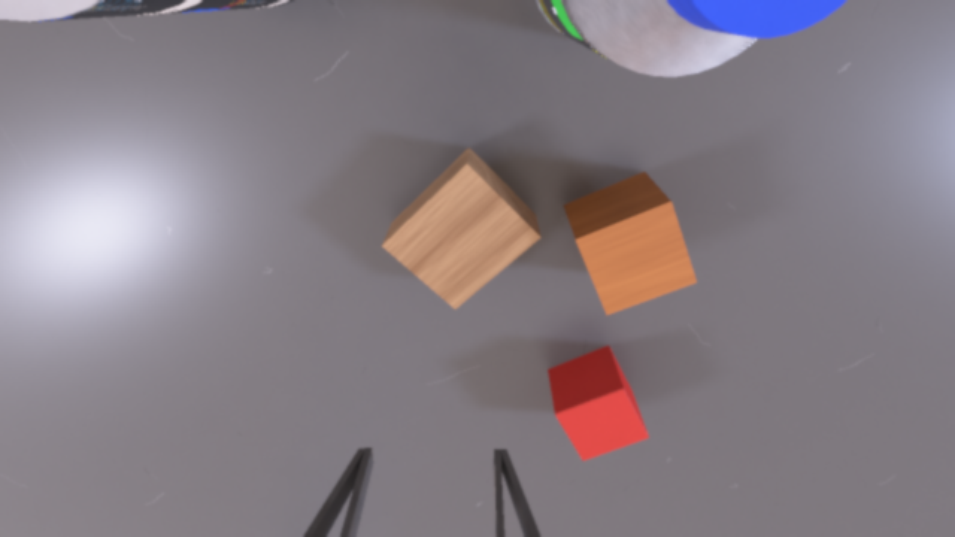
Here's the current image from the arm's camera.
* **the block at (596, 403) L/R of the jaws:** right
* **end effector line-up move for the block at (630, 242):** 2.7 inches to the right; 0.6 inches up
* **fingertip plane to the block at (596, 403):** 4.1 inches
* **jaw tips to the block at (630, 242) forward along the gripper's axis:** 3.8 inches
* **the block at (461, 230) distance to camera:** 8.4 inches
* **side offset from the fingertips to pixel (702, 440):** 5.3 inches to the right
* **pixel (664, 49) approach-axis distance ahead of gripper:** 0.9 inches
